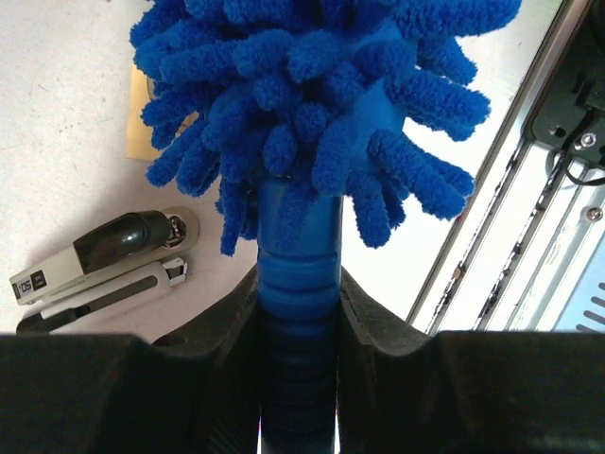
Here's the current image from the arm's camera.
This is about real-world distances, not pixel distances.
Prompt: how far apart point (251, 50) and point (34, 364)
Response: 7.0 centimetres

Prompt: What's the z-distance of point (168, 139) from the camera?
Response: 10.8 centimetres

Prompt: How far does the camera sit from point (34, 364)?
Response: 3.3 centimetres

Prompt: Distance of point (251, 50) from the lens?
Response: 8.0 centimetres

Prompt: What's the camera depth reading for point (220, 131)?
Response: 8.6 centimetres

